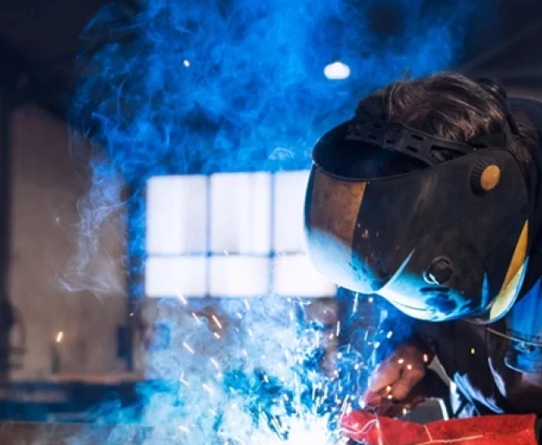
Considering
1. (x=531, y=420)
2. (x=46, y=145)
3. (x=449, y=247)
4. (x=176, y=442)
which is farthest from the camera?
(x=46, y=145)

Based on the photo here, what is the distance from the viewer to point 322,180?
1152mm

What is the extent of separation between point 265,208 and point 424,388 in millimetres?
4044

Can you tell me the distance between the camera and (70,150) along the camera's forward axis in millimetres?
7185

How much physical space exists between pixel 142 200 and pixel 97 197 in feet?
3.92

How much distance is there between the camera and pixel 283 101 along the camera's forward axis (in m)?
5.44

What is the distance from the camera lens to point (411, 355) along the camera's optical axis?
5.45ft

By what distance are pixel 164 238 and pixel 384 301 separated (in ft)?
15.3

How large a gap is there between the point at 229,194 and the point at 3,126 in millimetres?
2527

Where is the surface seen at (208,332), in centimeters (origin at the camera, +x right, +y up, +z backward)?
(-26, -46, -266)

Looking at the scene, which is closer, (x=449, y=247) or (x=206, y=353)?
(x=449, y=247)

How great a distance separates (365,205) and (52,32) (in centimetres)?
517

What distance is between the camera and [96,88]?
4997mm

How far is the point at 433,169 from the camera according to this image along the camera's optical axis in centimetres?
109

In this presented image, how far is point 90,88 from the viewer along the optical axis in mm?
5438

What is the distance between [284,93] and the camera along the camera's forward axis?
17.6ft

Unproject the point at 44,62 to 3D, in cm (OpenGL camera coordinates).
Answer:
(-223, 158, -623)

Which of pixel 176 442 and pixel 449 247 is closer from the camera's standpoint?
pixel 449 247

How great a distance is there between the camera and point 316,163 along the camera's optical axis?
1.19 meters

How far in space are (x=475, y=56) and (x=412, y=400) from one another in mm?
4172

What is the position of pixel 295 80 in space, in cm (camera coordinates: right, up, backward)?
(20, 116, -523)

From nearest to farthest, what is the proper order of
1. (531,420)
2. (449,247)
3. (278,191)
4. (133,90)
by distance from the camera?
(449,247) < (531,420) < (133,90) < (278,191)

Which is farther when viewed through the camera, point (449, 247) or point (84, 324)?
point (84, 324)
